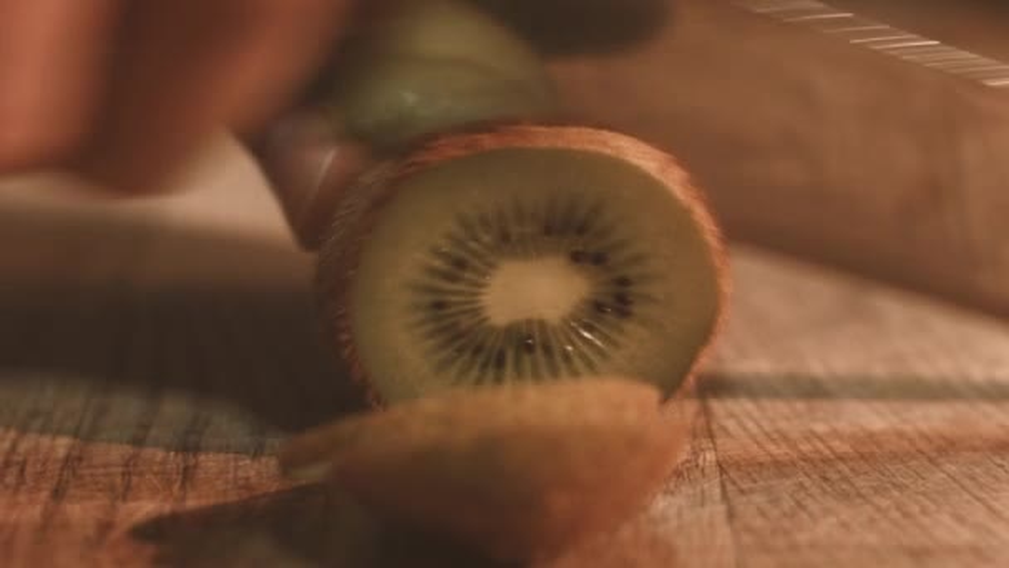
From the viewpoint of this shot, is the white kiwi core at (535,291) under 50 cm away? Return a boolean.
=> true
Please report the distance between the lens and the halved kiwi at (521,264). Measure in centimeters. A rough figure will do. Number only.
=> 27
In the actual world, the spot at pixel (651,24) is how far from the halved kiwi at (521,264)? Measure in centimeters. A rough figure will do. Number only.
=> 5
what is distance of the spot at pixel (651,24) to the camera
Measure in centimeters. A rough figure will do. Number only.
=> 30
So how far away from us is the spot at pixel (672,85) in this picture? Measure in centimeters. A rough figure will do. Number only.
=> 31
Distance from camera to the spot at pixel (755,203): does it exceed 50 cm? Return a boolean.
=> false
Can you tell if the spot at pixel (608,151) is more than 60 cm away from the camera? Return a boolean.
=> false
